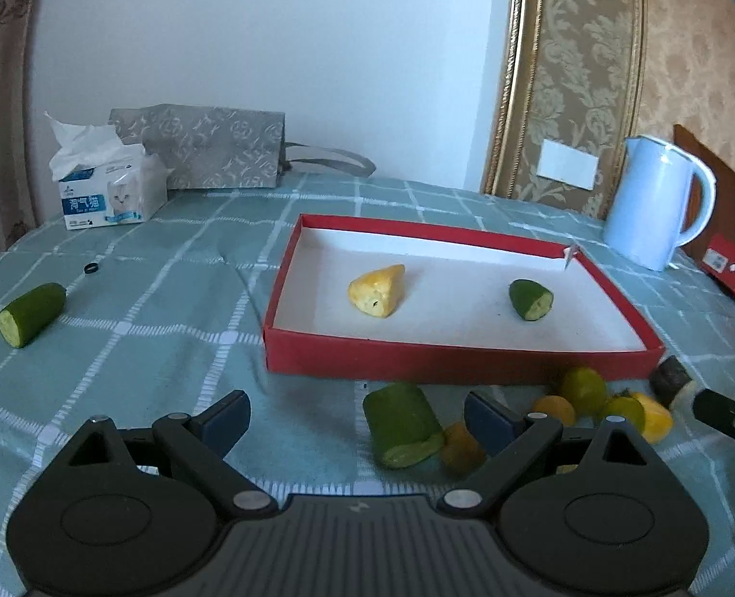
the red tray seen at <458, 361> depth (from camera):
201 mm
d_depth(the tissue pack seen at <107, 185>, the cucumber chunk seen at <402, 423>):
180 mm
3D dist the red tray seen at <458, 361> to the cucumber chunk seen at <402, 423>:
65 mm
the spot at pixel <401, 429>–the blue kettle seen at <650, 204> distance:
617 mm
